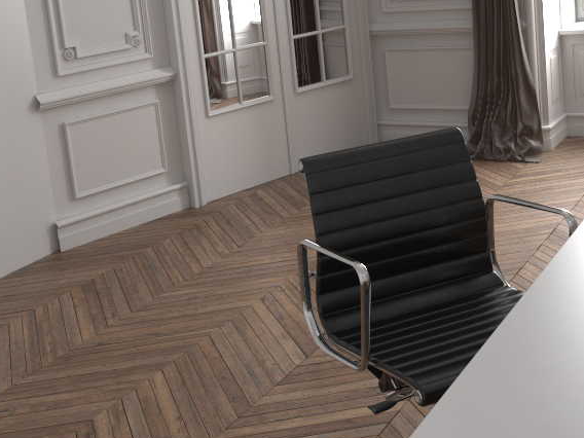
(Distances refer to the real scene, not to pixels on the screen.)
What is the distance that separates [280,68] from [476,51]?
3.97ft

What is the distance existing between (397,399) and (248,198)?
3.14 metres

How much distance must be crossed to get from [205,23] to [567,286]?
3549 millimetres

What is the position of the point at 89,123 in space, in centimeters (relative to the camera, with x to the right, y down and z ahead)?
(-105, -49, 467)

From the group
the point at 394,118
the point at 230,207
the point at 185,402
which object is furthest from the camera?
the point at 394,118

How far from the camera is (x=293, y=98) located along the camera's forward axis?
558 cm

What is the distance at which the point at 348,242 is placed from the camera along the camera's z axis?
2.32 meters

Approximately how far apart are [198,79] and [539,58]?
6.79 ft

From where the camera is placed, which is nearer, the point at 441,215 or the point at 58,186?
the point at 441,215

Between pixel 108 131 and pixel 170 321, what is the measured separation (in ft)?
4.70

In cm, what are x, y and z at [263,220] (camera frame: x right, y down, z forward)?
(-15, 1, 485)

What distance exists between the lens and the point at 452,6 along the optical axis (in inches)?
223

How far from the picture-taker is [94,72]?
4.64 m

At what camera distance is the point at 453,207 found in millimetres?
2430

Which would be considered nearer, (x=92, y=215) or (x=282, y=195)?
(x=92, y=215)

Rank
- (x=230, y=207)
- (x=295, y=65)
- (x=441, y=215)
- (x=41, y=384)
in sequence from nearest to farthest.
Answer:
(x=441, y=215)
(x=41, y=384)
(x=230, y=207)
(x=295, y=65)

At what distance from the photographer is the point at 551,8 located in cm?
554

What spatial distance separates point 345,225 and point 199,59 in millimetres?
2943

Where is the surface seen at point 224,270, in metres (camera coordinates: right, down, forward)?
(-0.31, 0.23, 4.20)

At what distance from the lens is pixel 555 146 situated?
5.71m

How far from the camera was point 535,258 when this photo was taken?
13.2 feet

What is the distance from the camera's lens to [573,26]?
5.79 m

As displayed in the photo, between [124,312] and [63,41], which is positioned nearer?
[124,312]
